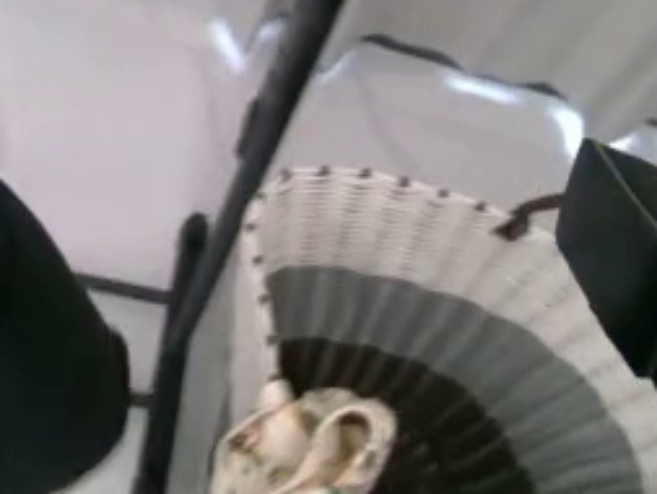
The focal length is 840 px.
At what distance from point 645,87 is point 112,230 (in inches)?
34.08

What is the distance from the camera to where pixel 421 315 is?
0.898m

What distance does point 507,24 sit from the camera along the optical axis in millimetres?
1385

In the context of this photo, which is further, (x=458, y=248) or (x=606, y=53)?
(x=606, y=53)

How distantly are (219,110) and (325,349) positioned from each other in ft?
1.537

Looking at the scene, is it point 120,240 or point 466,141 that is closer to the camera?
point 120,240

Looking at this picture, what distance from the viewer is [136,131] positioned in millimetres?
1213

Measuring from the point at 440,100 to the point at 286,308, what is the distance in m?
0.666

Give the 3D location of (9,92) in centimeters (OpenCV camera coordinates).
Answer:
(-46.6, -22.4, 116.6)

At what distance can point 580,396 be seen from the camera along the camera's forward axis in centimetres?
87.0

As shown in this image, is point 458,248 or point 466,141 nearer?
point 458,248

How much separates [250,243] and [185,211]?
525 mm

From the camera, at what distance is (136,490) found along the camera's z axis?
3.175 feet

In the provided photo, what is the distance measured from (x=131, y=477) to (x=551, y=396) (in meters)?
0.474

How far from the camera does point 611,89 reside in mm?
1441

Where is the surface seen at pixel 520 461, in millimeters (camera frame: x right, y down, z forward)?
(199, 229, 967)

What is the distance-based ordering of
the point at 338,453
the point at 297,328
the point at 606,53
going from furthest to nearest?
1. the point at 606,53
2. the point at 297,328
3. the point at 338,453

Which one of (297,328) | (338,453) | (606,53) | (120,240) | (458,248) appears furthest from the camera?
(606,53)

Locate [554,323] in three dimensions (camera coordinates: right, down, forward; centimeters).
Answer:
(20.4, 7.0, 83.4)

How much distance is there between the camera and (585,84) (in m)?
1.466

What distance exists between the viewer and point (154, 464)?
38.50 inches

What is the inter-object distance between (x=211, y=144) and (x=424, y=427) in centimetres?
50.8

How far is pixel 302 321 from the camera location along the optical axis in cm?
93.7
